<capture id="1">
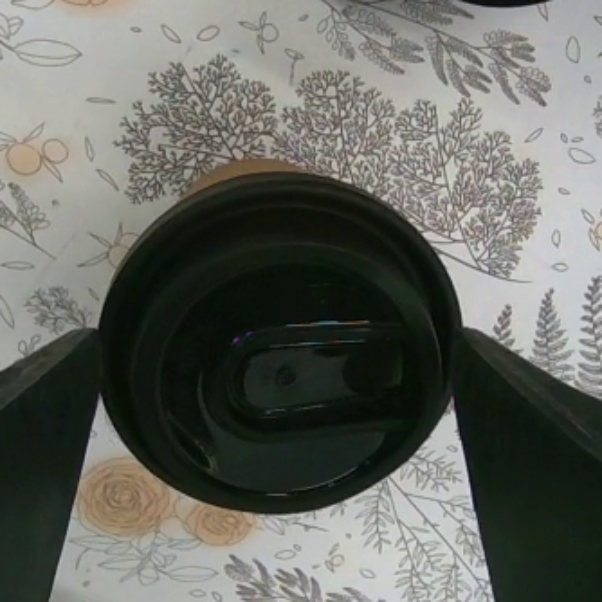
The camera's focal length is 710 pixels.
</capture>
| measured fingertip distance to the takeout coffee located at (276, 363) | 9 millimetres |
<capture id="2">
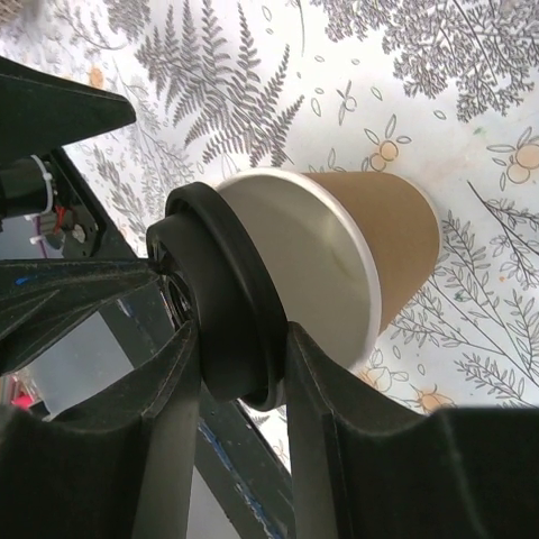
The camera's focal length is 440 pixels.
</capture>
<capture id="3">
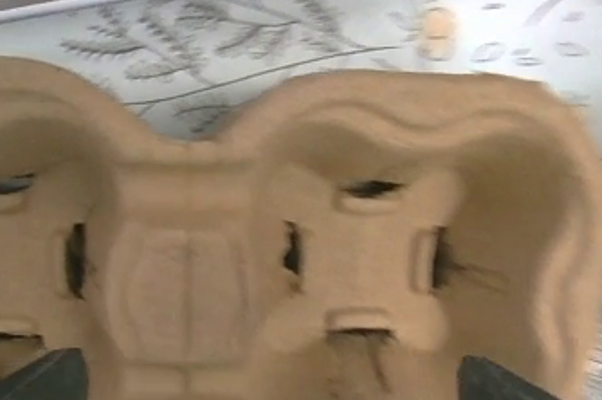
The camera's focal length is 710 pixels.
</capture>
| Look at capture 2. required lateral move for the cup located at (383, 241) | right |
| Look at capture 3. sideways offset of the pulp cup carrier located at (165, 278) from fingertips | left 24 millimetres |
